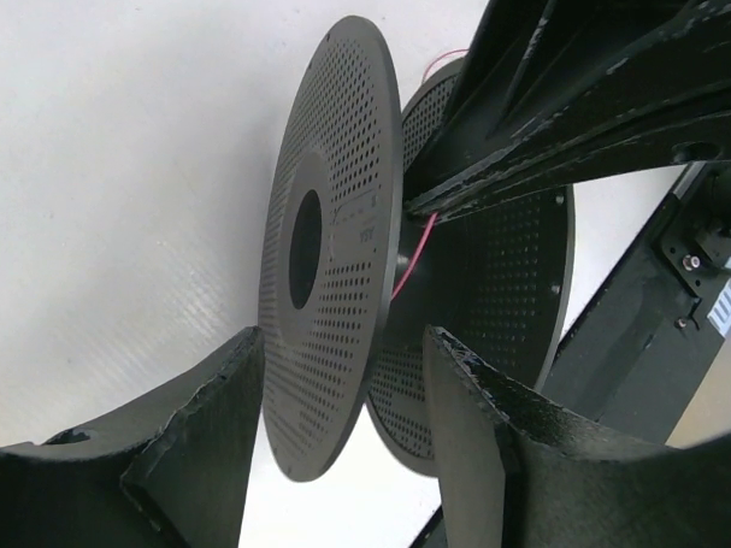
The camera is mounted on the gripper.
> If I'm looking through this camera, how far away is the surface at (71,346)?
The surface at (71,346) sits about 28.4 cm away.
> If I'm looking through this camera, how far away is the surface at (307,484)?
The surface at (307,484) sits about 32.5 cm away.
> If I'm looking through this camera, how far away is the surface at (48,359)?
The surface at (48,359) sits about 27.9 cm away.
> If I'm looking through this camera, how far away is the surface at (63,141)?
The surface at (63,141) sits about 29.4 cm away.
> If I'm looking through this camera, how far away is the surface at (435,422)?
The surface at (435,422) sits about 12.8 cm away.
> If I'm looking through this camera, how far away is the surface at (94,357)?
The surface at (94,357) sits about 28.8 cm away.
